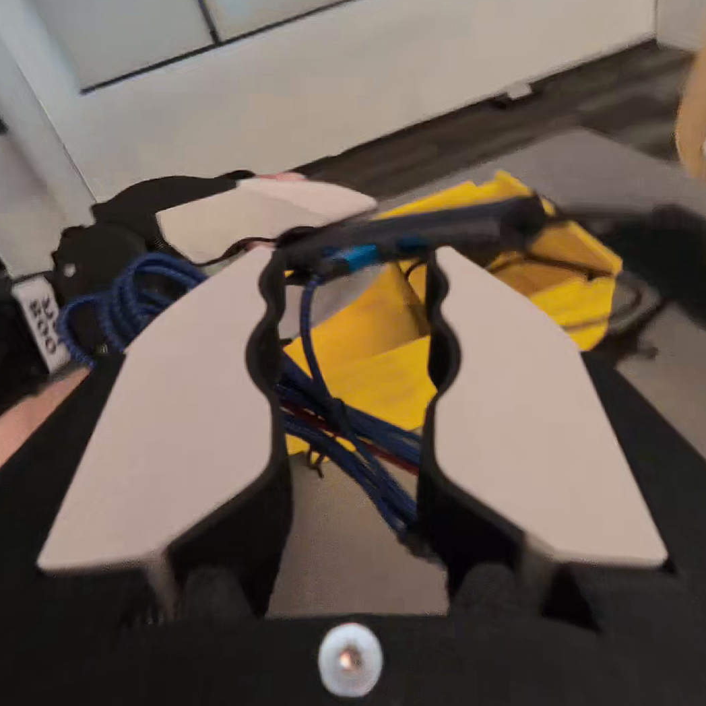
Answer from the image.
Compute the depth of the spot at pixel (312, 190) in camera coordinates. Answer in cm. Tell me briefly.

Depth: 21.2 cm.

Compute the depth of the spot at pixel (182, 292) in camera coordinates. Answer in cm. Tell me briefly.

Depth: 19.5 cm.

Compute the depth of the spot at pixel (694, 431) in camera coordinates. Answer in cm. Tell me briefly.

Depth: 40.4 cm.

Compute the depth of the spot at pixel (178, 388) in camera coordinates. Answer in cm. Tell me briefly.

Depth: 8.8 cm.

